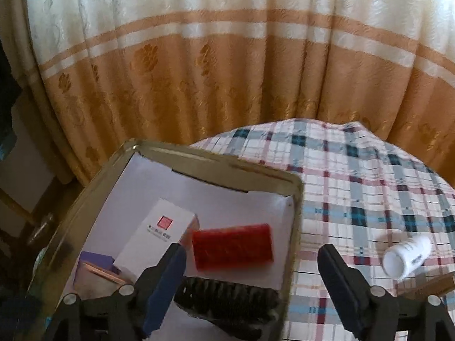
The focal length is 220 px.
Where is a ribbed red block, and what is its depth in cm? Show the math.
Position in the image: (233, 246)
Opposite edges: (193, 252), (272, 244)
Size in pixels = sqrt((272 - 193)**2 + (252 - 244)**2) = 79 px
Real size ~ 6.3 cm
Depth = focal length * real size / size in pixels = 220 * 6.3 / 79 = 17.5 cm
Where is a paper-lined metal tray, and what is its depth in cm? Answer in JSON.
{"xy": [295, 228], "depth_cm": 16.7}
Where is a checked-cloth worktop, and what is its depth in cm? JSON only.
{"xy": [370, 193], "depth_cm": 24.1}
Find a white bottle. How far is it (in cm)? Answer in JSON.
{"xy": [405, 255], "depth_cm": 15.4}
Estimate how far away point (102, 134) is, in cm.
69.4
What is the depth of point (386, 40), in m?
0.286
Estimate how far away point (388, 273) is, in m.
0.174
